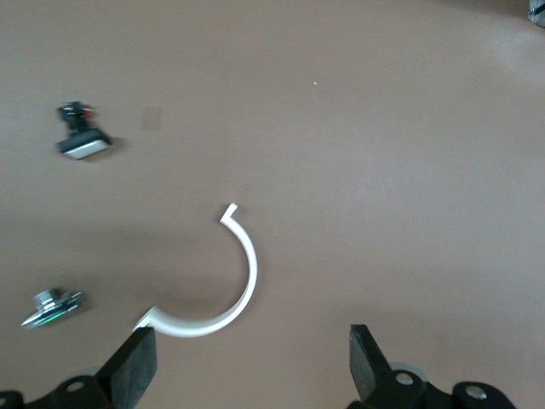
Less than 30 inches between the lens and point (180, 190)? Reply YES or NO.
Answer: YES.
Could you estimate how far point (198, 168) is from the camera?
Answer: About 16.7 inches from the camera.
Say whether point (254, 267) is located less than 13 inches from the camera that shot this. Reply YES or NO.
Answer: NO.
